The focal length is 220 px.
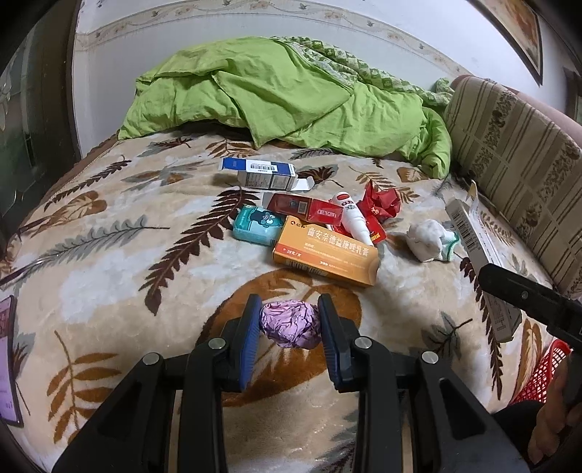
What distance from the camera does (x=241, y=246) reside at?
0.24 meters

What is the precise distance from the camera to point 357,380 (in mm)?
65

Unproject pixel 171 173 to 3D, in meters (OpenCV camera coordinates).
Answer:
(-0.216, -0.127, 0.353)

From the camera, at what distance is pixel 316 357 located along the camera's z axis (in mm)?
155

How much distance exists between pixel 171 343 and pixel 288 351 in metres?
0.09

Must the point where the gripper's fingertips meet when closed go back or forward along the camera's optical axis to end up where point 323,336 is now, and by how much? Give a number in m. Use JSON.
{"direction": "back", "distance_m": 0.035}

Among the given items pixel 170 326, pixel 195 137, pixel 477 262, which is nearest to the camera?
pixel 477 262

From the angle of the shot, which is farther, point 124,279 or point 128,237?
point 128,237

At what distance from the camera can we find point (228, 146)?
47.3cm

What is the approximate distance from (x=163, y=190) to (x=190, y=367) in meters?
0.32

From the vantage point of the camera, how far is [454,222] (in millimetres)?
131

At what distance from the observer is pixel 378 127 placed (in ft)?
1.83

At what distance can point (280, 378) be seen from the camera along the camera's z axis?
139 mm

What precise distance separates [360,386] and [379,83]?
2.968 ft

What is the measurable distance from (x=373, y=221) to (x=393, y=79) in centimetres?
70.8

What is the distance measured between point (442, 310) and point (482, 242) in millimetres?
123

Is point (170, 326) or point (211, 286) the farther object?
point (211, 286)

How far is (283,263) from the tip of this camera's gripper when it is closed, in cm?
9.4

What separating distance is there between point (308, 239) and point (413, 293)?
135 mm

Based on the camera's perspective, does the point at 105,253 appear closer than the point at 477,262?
No

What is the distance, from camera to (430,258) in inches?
9.81

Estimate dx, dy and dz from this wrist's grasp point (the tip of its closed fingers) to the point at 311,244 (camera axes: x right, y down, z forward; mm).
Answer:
(21, -33, 89)

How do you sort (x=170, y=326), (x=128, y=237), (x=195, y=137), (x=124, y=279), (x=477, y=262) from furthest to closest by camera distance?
(x=195, y=137) → (x=128, y=237) → (x=124, y=279) → (x=170, y=326) → (x=477, y=262)

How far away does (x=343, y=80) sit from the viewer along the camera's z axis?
0.52 meters

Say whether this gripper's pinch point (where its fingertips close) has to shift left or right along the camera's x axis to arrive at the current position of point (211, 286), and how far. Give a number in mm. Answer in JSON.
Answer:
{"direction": "left", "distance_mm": 72}

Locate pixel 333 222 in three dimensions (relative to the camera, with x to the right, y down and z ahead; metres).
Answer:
(0.047, -0.023, 0.244)

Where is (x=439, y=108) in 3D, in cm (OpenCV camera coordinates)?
(58.8, -52.9, 61.9)
